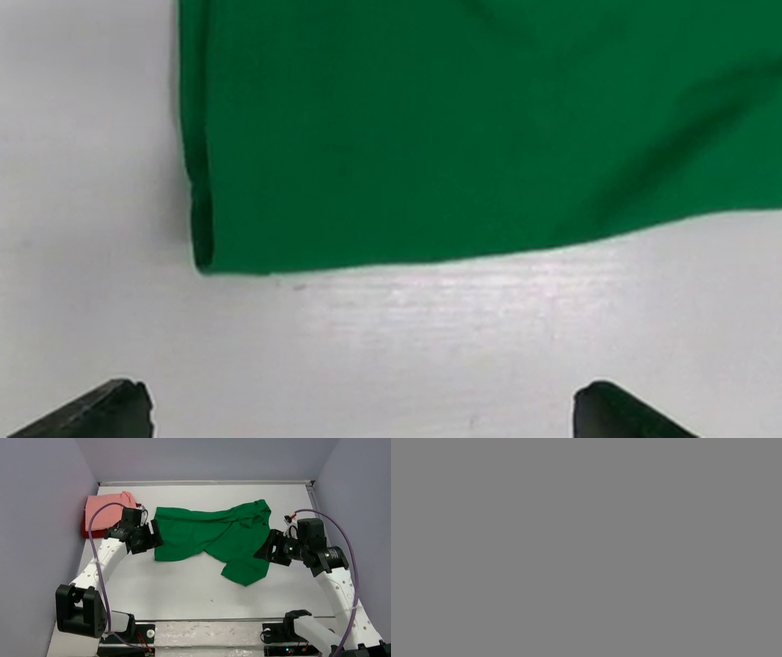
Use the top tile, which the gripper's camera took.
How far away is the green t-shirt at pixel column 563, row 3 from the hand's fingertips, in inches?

5.9 inches.

